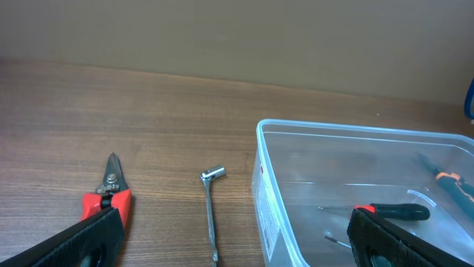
Question: Is the pliers near (111, 195) at a distance of less than 40 cm from the tips of the gripper fingers? Format: JSON
Answer: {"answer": true}

Question: What's the distance from my viewpoint to the wrench near (216, 171)? (in cm) Format: JSON
Answer: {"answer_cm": 32.7}

Question: Could you tell me how far to the left or right the wrench near (216, 171) is from the fingers? (in cm) Format: JSON Positive means left.
Answer: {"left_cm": 2.8}

